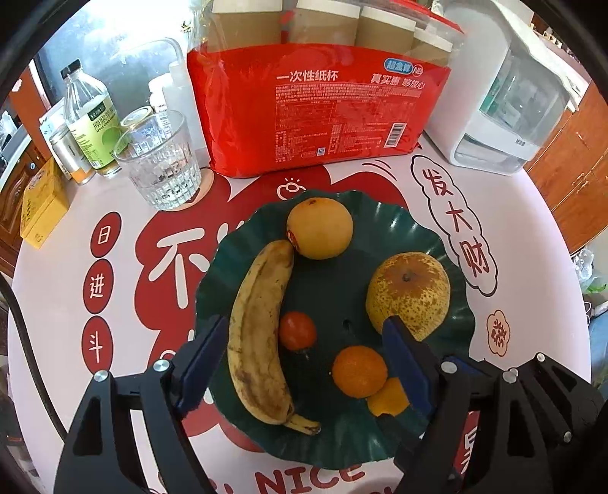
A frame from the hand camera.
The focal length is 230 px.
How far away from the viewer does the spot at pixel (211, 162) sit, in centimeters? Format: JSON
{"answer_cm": 24.2}
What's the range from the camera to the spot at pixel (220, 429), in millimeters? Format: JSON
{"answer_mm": 141}
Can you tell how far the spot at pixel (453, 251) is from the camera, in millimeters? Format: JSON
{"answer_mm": 225}
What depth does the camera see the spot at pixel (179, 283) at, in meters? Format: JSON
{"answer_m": 0.190}
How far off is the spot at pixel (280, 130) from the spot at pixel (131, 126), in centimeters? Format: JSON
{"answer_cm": 20.5}
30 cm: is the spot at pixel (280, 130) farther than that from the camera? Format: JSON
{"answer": false}
